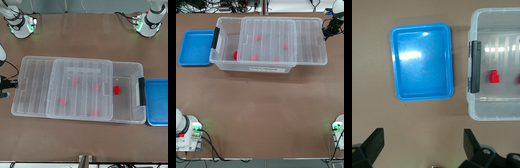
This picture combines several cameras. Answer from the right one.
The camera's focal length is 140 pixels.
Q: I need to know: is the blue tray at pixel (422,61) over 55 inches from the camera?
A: No.
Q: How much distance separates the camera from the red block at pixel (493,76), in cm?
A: 60.7 centimeters.
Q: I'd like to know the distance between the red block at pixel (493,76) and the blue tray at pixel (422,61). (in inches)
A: 12.9 inches.
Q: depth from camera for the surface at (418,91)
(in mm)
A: 650 millimeters.
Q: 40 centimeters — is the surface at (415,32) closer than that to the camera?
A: No.
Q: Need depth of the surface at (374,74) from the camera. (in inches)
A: 25.1 inches.
